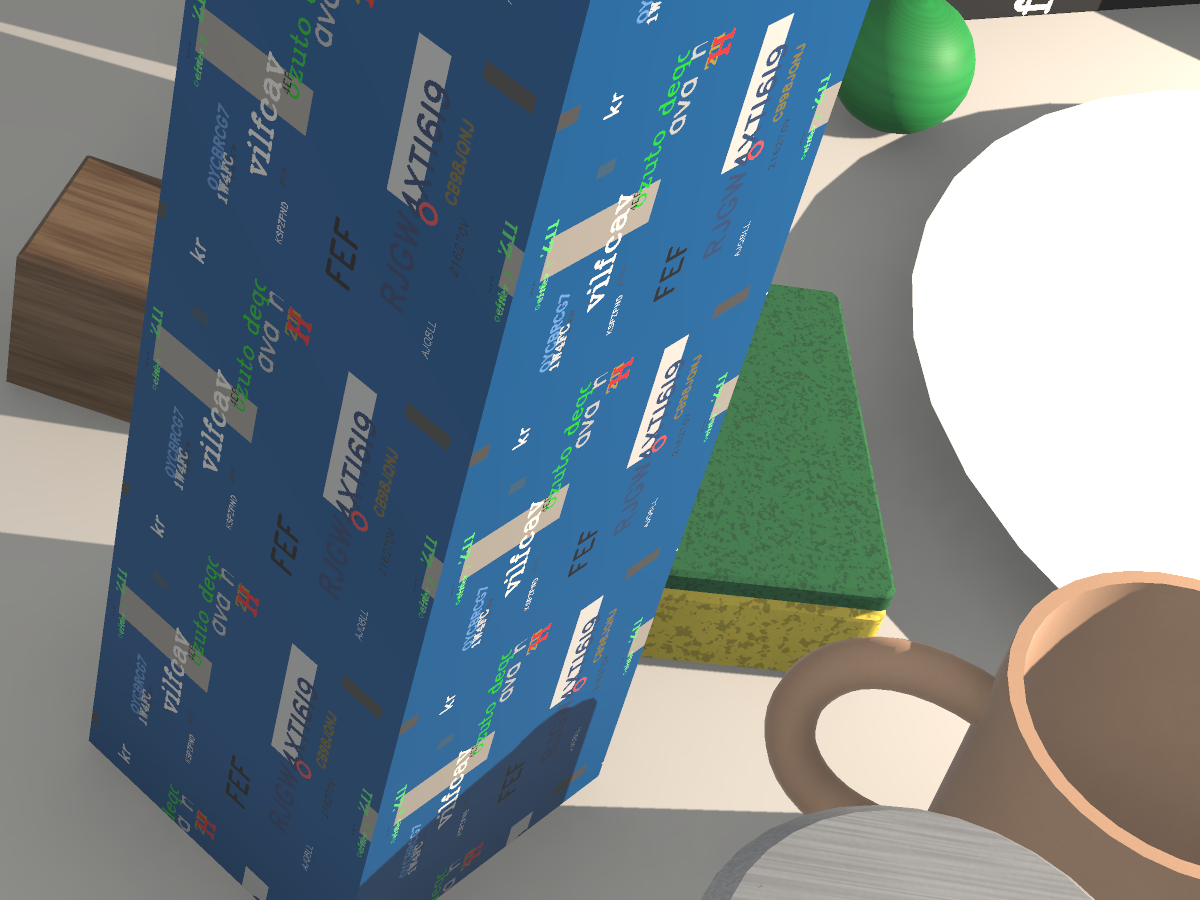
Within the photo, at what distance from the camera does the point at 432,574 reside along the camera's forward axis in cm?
40.0

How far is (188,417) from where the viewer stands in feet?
1.401

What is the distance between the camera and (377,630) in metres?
0.417

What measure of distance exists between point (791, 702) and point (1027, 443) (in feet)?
0.489

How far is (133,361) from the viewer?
1.805 feet

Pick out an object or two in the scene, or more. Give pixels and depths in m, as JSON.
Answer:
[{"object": "mug", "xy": [1083, 711], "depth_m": 0.509}]

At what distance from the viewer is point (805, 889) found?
0.371 metres

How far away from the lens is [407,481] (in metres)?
0.394

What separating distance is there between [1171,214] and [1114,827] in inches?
11.62

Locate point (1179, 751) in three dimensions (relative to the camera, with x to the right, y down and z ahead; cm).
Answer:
(11.6, 6.0, 51.2)

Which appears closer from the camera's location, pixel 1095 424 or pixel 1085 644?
pixel 1085 644

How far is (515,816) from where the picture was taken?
19.54 inches

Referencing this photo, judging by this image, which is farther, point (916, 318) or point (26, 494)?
point (916, 318)

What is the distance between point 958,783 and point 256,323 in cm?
16.3

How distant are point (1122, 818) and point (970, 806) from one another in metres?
0.074

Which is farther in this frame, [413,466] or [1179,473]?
[1179,473]

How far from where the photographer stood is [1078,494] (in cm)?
60.0

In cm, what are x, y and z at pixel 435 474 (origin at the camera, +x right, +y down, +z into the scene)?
(-2.5, 0.4, 38.8)
